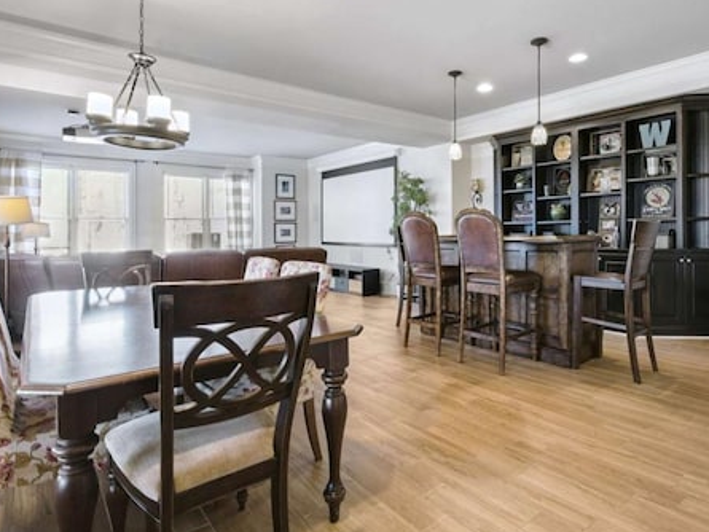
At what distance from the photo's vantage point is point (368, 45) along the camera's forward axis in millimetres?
3632

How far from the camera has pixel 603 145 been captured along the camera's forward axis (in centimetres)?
481

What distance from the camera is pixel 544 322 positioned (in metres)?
3.53

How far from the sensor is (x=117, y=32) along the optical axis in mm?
3490

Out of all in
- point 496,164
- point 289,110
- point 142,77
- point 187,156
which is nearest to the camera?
point 142,77

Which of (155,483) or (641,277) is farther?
(641,277)

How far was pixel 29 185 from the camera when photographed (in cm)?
732

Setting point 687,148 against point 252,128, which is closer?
point 687,148

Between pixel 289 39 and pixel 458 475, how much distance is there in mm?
3290

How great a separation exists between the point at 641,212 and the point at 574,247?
1921 millimetres

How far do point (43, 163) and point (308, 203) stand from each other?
15.0ft

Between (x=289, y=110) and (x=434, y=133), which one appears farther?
(x=434, y=133)

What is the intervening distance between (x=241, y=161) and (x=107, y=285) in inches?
253

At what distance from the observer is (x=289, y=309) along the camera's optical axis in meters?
1.25

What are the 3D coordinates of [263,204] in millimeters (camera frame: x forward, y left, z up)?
(9260, 1816, 1274)

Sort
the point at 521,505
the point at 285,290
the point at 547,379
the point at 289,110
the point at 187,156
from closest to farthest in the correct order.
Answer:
the point at 285,290, the point at 521,505, the point at 547,379, the point at 289,110, the point at 187,156

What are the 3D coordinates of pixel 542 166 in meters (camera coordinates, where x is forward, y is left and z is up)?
(5.33, -2.35, 1.24)

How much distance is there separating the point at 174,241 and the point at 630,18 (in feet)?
26.1

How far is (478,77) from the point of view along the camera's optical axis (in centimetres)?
431

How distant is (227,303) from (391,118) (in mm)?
4920

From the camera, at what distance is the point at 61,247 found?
7798 millimetres

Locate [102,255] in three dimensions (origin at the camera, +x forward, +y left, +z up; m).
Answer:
(3.17, 1.68, 0.08)

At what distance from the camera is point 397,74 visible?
4.29 metres
